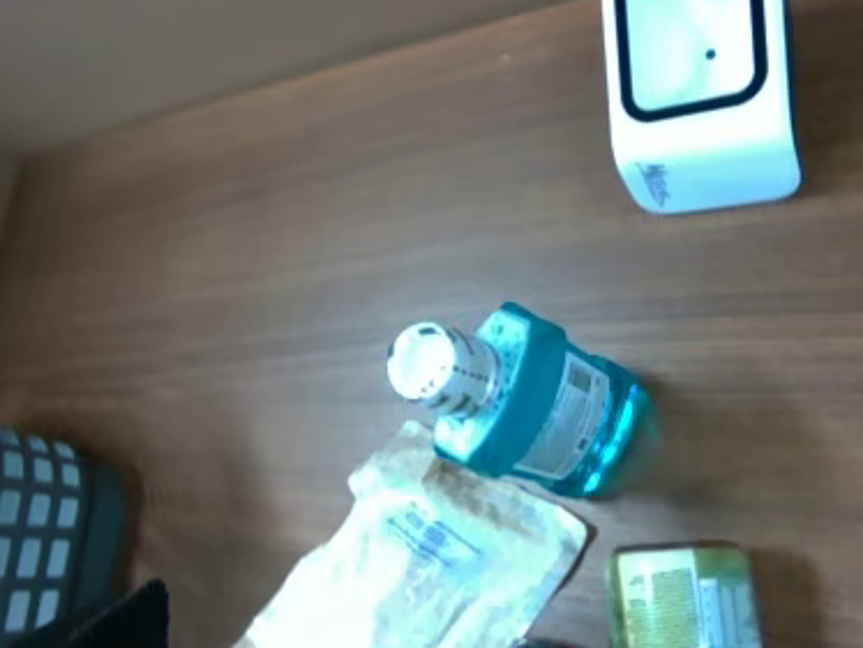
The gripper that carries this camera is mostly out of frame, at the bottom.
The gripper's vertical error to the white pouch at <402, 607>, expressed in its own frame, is 23.2 cm down.
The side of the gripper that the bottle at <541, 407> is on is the right.
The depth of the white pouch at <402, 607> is 42.0 cm.
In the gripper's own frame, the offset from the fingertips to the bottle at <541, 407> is 1.2 cm right, 8.0 cm down and 20.7 cm forward.
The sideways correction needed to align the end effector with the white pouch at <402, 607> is 6.2 cm left.
